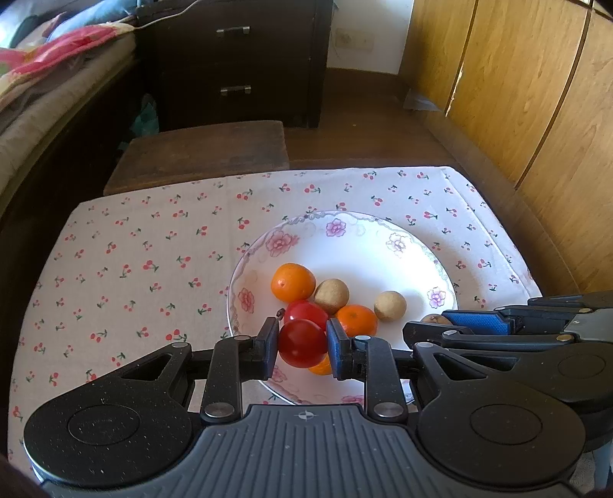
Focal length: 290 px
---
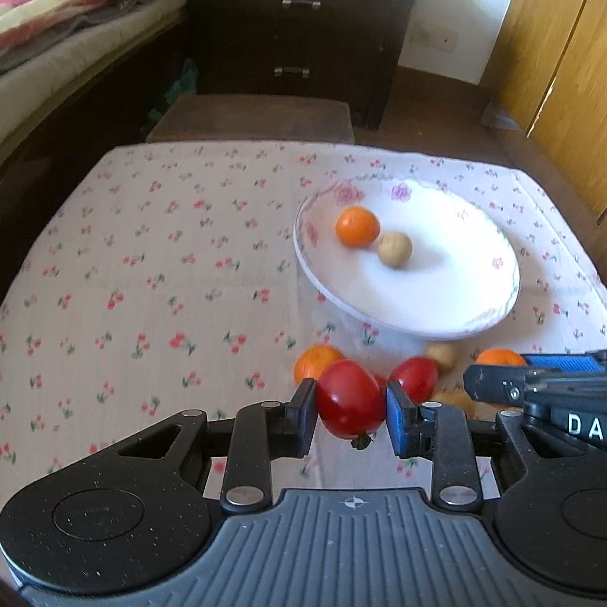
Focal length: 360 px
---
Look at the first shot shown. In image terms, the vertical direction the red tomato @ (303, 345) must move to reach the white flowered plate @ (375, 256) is up.
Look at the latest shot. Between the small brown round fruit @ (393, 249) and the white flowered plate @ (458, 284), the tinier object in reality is the small brown round fruit.
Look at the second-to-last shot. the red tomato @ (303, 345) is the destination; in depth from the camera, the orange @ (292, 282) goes closer
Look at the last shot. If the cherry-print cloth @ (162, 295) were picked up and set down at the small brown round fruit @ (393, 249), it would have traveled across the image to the right.
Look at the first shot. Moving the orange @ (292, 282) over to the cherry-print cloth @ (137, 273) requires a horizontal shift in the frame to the left.
